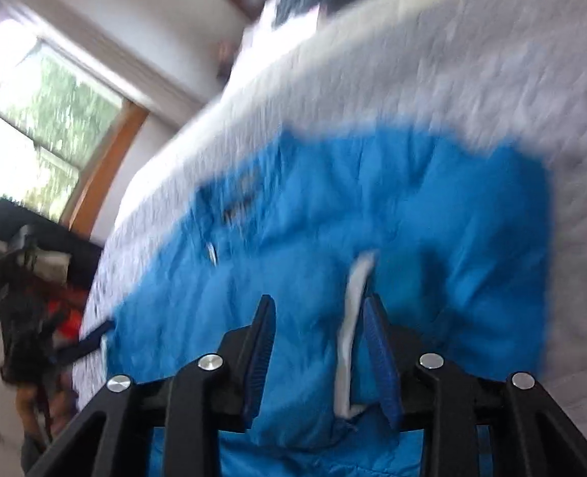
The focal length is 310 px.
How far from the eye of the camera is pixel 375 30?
0.983 ft

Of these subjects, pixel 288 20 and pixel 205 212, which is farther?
pixel 288 20

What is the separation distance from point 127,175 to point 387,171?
6.492 feet

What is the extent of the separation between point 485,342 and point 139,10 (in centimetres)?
311.4

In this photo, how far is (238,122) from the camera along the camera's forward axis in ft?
1.462

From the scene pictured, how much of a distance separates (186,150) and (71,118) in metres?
1.803

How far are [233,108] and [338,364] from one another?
0.468 m

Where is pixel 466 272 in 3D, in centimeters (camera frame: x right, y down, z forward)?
(7.2, 1.5, 11.8)

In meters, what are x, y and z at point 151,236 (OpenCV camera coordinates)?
(-0.245, -0.002, 0.505)

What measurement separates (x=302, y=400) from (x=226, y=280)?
11.8 centimetres

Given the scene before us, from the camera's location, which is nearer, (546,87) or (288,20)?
(546,87)

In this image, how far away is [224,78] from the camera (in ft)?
8.371

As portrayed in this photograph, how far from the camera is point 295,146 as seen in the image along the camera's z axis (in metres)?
0.290

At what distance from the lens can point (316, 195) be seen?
235mm

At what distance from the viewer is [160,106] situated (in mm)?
1932

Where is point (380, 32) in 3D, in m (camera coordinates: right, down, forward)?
(0.095, -0.232, 0.289)

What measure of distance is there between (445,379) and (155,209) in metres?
0.580

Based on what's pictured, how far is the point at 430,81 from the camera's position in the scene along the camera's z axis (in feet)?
0.684

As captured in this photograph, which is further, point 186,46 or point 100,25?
point 186,46

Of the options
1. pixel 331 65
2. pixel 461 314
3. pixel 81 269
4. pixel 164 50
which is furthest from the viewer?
pixel 164 50

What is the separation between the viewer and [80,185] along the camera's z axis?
1.617 m

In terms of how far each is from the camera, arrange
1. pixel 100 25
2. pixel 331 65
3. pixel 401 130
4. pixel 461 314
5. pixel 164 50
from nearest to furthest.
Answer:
pixel 461 314
pixel 401 130
pixel 331 65
pixel 100 25
pixel 164 50

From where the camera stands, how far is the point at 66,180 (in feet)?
5.165
